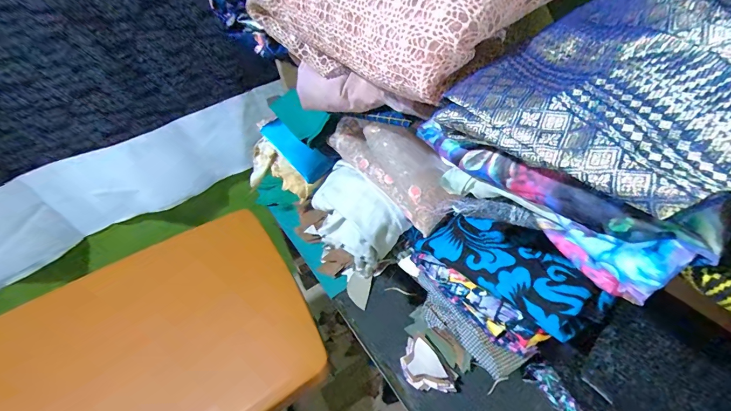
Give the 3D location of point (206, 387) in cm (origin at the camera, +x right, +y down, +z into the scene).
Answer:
(-28.2, 32.2, 62.4)

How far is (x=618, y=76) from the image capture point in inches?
7.85

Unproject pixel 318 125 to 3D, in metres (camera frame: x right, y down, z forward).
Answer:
(-0.074, -0.126, 0.559)

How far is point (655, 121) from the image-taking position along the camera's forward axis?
0.174m

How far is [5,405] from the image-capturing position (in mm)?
451

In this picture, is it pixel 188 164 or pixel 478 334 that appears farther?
pixel 188 164

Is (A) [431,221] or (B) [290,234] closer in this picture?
(A) [431,221]

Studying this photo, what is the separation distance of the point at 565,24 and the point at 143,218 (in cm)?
121.4

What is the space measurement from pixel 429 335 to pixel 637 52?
0.589 metres

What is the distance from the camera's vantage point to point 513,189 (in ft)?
0.824

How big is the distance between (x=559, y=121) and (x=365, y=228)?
0.350 metres

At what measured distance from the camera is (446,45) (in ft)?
0.849

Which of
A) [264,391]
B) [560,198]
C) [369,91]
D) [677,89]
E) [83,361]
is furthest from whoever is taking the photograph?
[264,391]

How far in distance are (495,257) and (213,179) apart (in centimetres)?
102.1

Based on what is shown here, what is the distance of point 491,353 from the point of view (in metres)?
0.406

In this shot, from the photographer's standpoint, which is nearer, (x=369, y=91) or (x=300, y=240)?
(x=369, y=91)

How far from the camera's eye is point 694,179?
6.07 inches

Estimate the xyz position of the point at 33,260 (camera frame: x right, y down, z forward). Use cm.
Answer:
(-91.3, 15.0, 96.8)

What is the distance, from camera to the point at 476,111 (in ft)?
0.769

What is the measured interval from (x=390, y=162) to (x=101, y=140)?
2.979ft

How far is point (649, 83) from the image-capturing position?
188 millimetres

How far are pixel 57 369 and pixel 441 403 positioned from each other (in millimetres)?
593

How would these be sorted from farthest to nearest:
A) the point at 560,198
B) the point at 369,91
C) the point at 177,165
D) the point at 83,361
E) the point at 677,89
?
the point at 177,165
the point at 83,361
the point at 369,91
the point at 560,198
the point at 677,89
